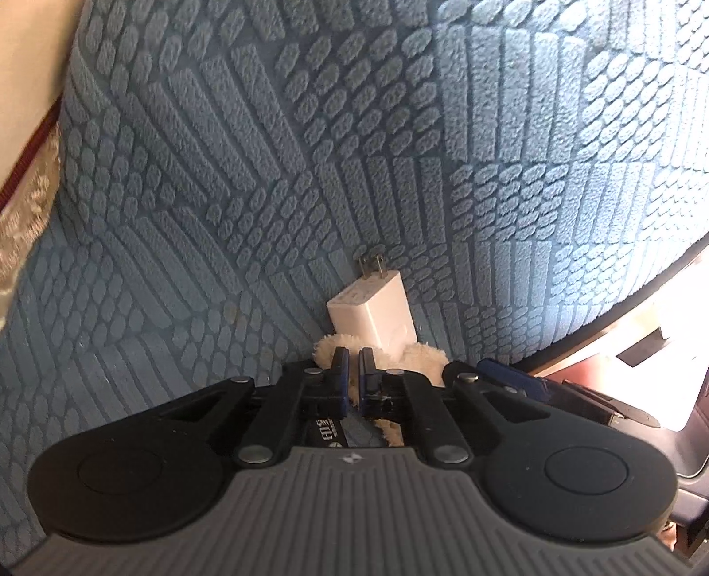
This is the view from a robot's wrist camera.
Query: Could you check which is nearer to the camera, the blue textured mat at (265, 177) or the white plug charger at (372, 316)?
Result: The blue textured mat.
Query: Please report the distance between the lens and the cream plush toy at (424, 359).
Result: 18.7 centimeters.
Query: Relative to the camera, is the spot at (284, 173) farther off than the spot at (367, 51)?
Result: Yes.
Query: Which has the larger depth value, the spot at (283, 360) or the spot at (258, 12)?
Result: The spot at (283, 360).
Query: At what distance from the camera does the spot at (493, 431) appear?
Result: 6.8 centimeters.
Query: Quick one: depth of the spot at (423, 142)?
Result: 12.4 centimeters.
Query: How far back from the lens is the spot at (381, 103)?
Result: 11.0 centimeters.
